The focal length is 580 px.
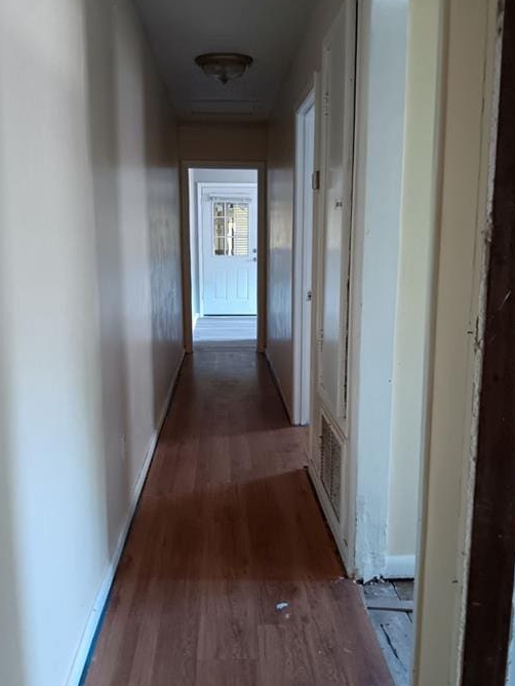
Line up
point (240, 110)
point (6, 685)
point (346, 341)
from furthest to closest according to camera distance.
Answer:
point (240, 110) > point (346, 341) > point (6, 685)

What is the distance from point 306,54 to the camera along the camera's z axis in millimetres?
3169

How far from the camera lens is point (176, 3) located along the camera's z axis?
281 centimetres

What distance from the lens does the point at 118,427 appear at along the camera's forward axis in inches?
92.4

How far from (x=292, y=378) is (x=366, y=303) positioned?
6.18 ft

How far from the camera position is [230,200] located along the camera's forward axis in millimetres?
9175

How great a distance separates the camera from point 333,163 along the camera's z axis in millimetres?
2379

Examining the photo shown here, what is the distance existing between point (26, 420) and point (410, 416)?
138 centimetres

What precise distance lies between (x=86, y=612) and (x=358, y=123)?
1831mm

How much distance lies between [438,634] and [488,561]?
0.96ft

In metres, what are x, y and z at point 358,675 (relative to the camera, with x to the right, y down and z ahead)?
(0.30, 0.98, 1.70)

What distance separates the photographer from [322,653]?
179 cm

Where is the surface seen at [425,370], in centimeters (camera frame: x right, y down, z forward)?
(39, 7, 138)

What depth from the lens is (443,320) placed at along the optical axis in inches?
49.9

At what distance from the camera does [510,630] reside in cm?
118

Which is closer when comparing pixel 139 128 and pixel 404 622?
pixel 404 622

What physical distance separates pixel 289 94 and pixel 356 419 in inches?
104

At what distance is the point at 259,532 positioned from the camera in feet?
8.29

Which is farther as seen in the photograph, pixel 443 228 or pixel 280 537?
pixel 280 537

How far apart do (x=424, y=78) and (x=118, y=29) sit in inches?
51.3

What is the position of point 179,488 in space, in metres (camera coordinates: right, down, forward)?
(-0.40, 0.74, 2.96)

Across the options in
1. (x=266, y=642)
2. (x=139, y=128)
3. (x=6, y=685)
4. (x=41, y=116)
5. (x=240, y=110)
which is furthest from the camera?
(x=240, y=110)
